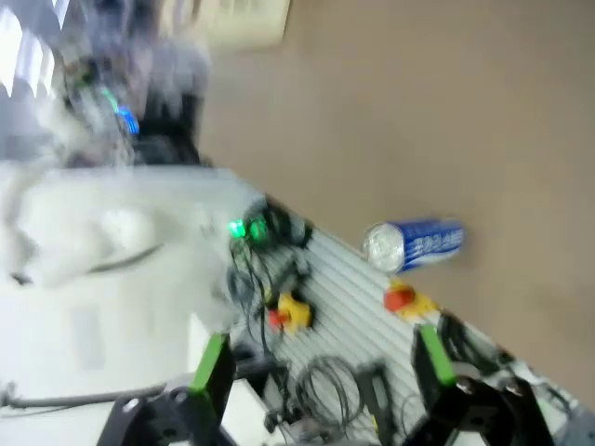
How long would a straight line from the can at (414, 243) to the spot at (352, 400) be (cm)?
approx. 52.5cm
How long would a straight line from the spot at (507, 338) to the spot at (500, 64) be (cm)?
approx. 30.4cm
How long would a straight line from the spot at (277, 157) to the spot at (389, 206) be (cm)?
approx. 29.3cm
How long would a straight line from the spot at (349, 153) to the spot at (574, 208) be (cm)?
approx. 33.1cm
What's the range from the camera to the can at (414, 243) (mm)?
approx. 288mm
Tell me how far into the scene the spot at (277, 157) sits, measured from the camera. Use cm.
approx. 66.1cm
